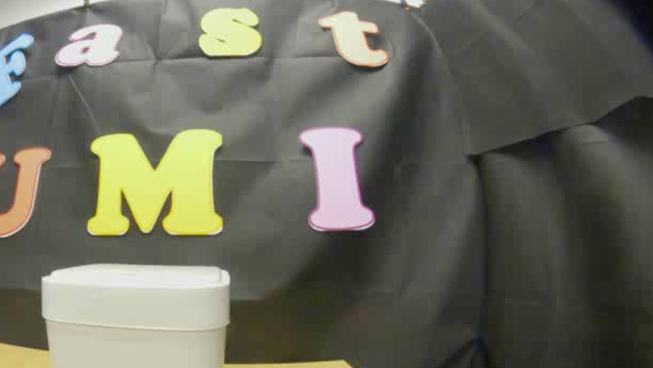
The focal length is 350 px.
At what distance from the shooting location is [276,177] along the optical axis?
2.767 ft

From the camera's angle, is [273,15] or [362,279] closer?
[362,279]

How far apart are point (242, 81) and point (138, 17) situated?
0.496 meters

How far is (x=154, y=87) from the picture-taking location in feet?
2.826

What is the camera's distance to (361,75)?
0.980 metres

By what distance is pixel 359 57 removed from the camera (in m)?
0.991

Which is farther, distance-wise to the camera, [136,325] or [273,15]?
[273,15]

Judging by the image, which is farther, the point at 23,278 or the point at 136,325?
the point at 23,278

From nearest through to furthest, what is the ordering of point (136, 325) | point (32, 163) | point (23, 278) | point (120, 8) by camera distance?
1. point (136, 325)
2. point (23, 278)
3. point (32, 163)
4. point (120, 8)

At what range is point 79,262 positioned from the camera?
2.142 ft

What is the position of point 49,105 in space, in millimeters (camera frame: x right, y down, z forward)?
(-767, -326, 762)

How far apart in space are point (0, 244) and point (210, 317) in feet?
2.594

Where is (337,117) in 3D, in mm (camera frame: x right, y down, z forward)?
(39, -203, 923)

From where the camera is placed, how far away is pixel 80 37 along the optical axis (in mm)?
862

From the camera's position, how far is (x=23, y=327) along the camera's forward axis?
0.547 m

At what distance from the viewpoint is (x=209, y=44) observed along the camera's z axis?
945 mm

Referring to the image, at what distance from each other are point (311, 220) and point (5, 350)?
88.3 cm

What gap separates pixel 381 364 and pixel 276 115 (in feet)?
2.578

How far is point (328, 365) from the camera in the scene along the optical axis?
73.0cm

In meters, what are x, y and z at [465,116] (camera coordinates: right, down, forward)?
(0.442, -0.250, 0.975)

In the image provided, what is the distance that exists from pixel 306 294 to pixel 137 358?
558mm

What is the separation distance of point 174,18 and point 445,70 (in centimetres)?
88.3

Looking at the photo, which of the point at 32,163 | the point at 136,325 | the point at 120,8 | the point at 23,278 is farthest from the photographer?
the point at 120,8
